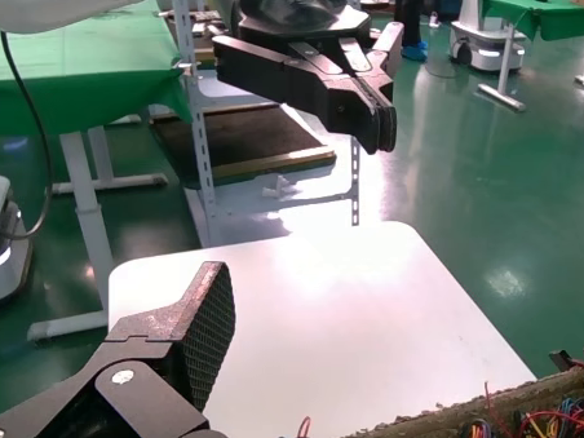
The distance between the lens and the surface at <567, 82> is 3.65 metres.
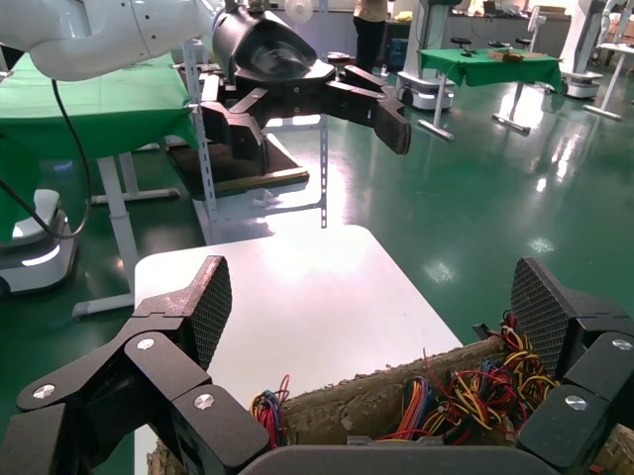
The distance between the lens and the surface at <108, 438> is 0.10 metres.
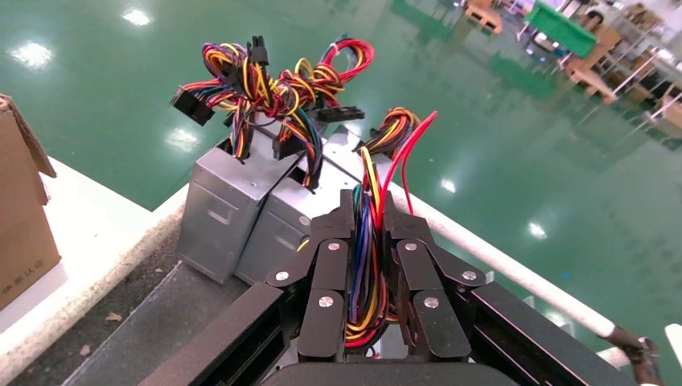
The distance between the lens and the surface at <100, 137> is 1.35 metres.
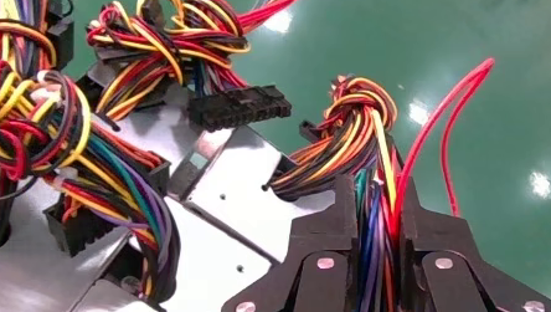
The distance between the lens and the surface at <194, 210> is 0.27 metres.
